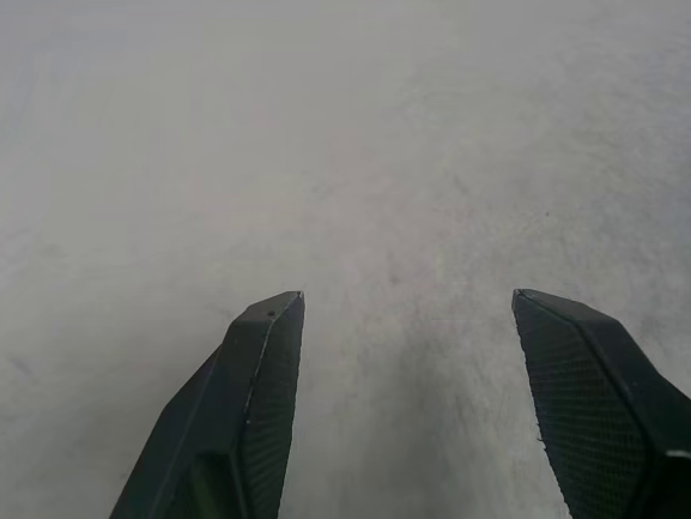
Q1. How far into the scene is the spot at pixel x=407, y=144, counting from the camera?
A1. about 20.0 centimeters

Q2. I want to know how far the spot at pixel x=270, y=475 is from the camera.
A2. about 7.3 centimeters

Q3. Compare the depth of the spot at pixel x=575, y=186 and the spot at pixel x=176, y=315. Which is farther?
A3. the spot at pixel x=575, y=186

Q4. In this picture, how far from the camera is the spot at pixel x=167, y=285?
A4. about 15.7 centimeters

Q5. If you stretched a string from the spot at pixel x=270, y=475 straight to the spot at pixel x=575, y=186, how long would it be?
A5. about 16.0 centimeters

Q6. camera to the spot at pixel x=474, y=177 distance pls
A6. about 18.4 centimeters

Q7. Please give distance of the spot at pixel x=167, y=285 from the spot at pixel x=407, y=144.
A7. about 11.1 centimeters

